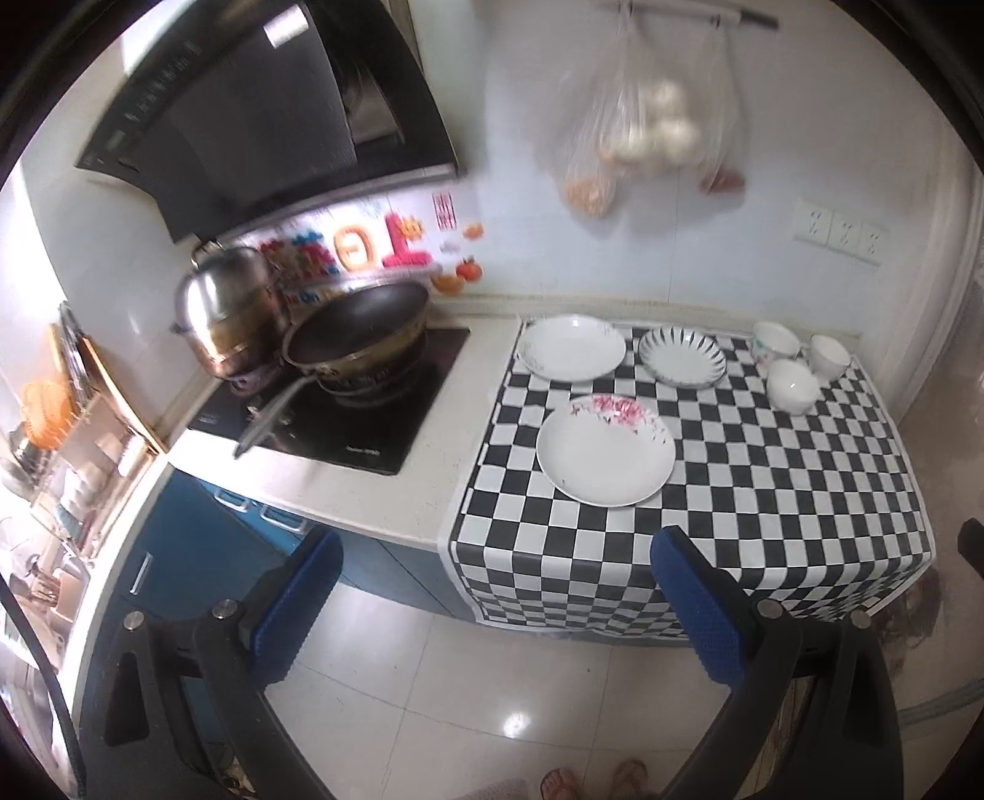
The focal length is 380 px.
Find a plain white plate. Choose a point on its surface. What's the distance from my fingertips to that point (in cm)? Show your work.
Where the fingertips would meet: pixel (495, 515), depth: about 13.1 cm
Plain white plate: pixel (572, 356), depth: about 73.1 cm
Forward = object depth - fingertip depth = 73.1 - 13.1 = 60.0 cm
Right of the fingertips: about 15.3 cm
Down from the fingertips: about -15.6 cm
Distance = sqrt(forward^2 + right^2 + down^2) = sqrt(60.0^2 + 15.3^2 + (-15.6)^2) = 63.9 cm
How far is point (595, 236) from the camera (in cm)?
67.6
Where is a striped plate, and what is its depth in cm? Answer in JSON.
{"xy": [681, 356], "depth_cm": 69.0}
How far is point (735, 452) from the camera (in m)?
0.517
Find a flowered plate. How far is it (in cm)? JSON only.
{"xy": [606, 453], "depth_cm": 55.9}
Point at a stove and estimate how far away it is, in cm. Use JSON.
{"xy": [345, 425], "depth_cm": 67.5}
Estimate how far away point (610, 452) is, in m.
0.558
